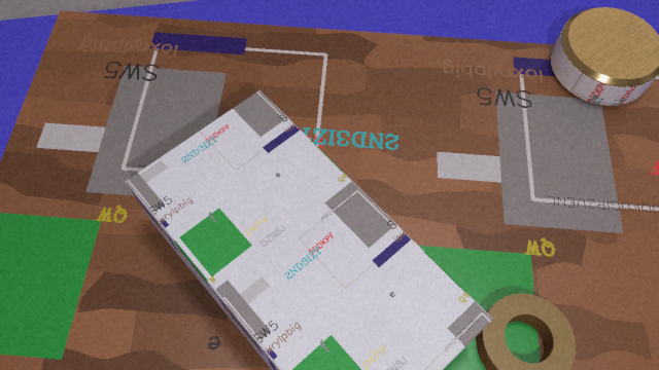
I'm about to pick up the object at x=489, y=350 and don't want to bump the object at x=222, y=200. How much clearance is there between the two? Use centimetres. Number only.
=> 0.6
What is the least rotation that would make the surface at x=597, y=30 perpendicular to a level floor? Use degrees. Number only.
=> 90
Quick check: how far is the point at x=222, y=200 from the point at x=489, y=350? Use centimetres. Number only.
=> 19.8
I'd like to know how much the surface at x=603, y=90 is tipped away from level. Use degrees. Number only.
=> 90
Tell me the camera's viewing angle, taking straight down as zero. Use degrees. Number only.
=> 27
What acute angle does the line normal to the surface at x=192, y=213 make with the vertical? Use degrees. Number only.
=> 0
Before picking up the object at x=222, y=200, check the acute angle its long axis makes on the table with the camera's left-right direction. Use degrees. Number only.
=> 48
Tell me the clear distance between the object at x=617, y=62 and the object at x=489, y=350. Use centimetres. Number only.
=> 18.8
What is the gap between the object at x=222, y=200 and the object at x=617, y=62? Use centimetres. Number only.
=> 22.2
